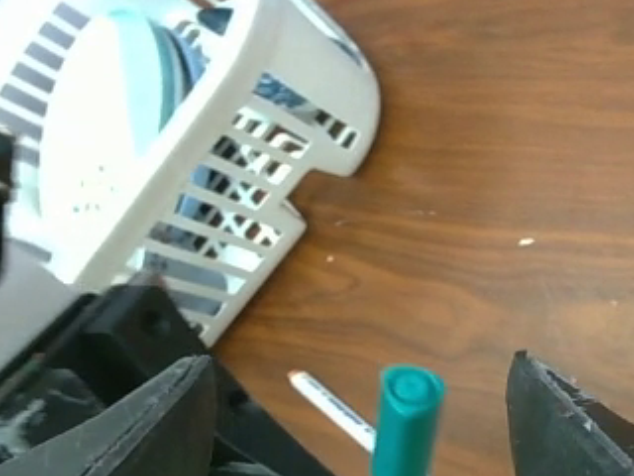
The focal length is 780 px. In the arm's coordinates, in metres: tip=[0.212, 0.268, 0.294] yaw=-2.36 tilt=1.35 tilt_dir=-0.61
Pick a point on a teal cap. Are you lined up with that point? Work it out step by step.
Teal cap: pixel (413, 391)
Going straight down, the gripper lands at: (372, 379)
Gap right in the picture ≈ 0.009 m
Gap up in the picture ≈ -0.004 m
Picture right, in the arm's axes = (cos(yaw), sin(yaw)) = (cos(-2.36), sin(-2.36)) = (-0.710, -0.704)
Picture up, in the arm's axes = (-sin(yaw), cos(yaw)) = (0.704, -0.710)
Move = gap right * picture right + gap up * picture up = 0.009 * (-0.710, -0.704) + (-0.004) * (0.704, -0.710) = (-0.009, -0.003) m
New position = tip + move = (0.212, 0.268) + (-0.009, -0.003) = (0.203, 0.265) m
Distance to move = sqrt((-0.009)^2 + (-0.003)^2) = 0.009 m
Lined up (within 0.02 m)? 0.009 < 0.02, so yes
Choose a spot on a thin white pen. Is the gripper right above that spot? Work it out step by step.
Thin white pen: pixel (329, 405)
Going straight down, the gripper lands at: (372, 379)
Gap right in the picture ≈ -0.232 m
Gap up in the picture ≈ 0.084 m, ignoring height (the point only appears below the landing spot because of the viewpoint)
Picture right, in the arm's axes = (cos(yaw), sin(yaw)) = (cos(-2.36), sin(-2.36)) = (-0.710, -0.704)
Picture up, in the arm's axes = (-sin(yaw), cos(yaw)) = (0.704, -0.710)
Move = gap right * picture right + gap up * picture up = -0.232 * (-0.710, -0.704) + 0.084 * (0.704, -0.710) = (0.224, 0.104) m
New position = tip + move = (0.212, 0.268) + (0.224, 0.104) = (0.436, 0.372) m
Distance to move = sqrt(0.224^2 + 0.104^2) = 0.247 m
Lined up (within 0.02 m)? 0.247 >= 0.02, so no
